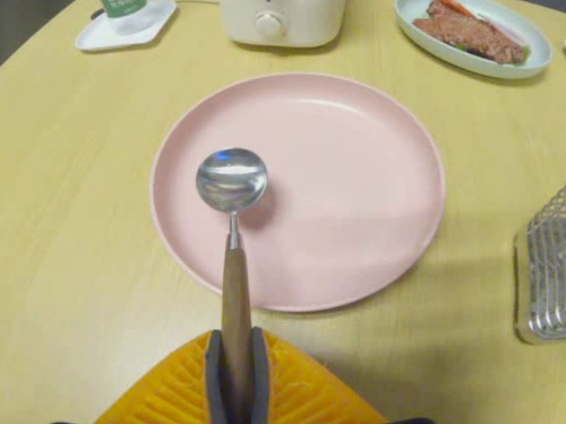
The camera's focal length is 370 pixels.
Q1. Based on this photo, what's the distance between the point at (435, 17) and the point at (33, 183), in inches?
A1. Roughly 19.4 in.

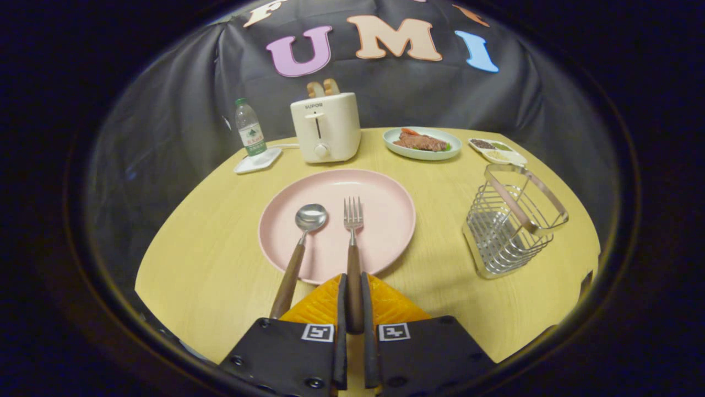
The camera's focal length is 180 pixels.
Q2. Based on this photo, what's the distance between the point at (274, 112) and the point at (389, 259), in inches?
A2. Roughly 32.2 in.

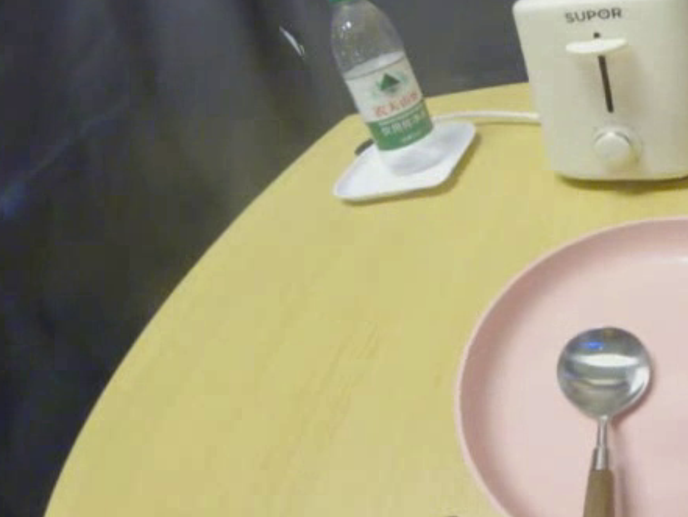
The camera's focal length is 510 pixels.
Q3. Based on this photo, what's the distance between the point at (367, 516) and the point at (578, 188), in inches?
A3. Roughly 12.2 in.

